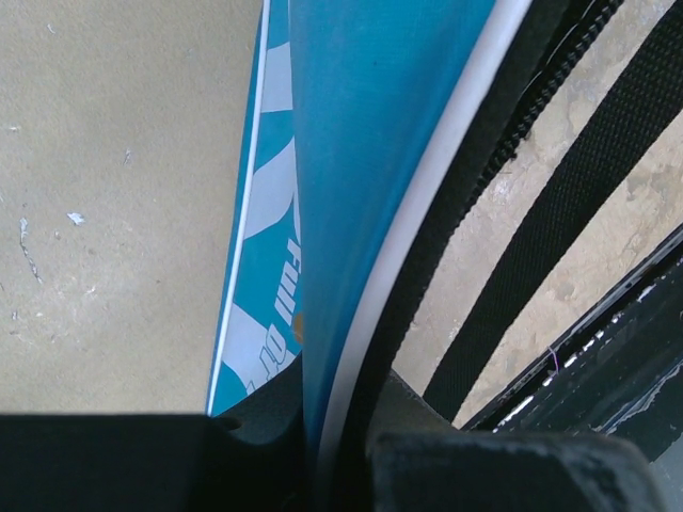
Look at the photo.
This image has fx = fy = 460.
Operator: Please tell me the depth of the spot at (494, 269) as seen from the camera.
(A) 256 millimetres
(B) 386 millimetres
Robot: A
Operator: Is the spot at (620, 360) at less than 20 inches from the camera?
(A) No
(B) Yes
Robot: B
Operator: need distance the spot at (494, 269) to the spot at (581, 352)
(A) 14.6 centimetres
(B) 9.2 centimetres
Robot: B
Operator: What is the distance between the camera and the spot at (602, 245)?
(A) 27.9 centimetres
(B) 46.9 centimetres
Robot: A
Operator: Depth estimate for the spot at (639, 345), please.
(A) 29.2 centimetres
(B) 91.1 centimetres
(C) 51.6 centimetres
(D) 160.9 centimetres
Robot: A
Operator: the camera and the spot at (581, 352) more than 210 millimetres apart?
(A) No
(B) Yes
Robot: B
